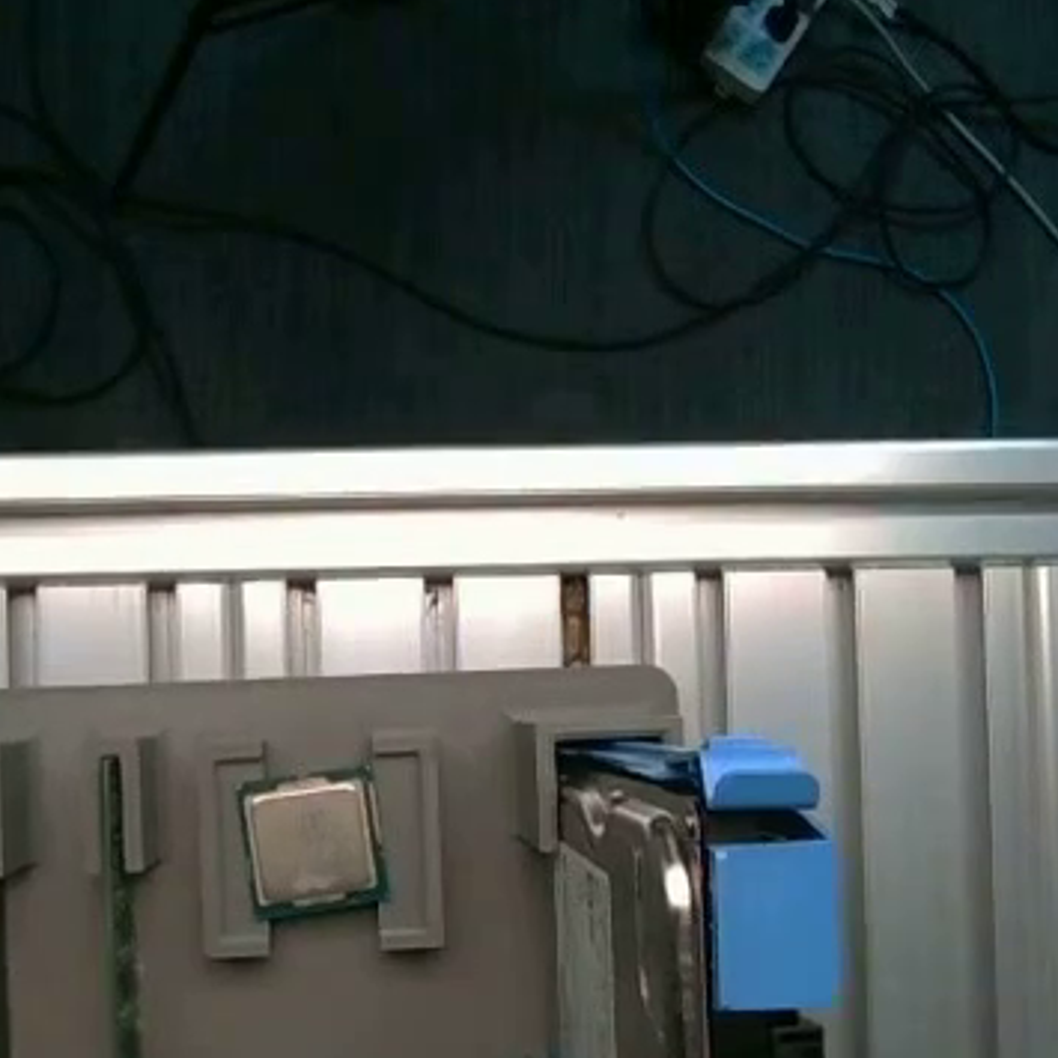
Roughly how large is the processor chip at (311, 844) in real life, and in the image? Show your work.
Real span ≈ 3.5 cm
Edges: (249, 853), (379, 835)
Span in pixels = √((379 - 249)² + (853 - 835)²) = 131 px
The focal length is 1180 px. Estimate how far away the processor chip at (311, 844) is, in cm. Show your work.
Depth = focal length · real span / span in pixels = 1180 · 3.5 / 131 = 31.5 cm
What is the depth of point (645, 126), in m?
1.21
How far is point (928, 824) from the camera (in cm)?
35.0
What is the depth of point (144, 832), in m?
0.31
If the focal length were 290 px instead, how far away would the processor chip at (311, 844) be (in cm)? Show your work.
Depth = focal length · real span / span in pixels = 290 · 3.5 / 131 = 7.7 cm
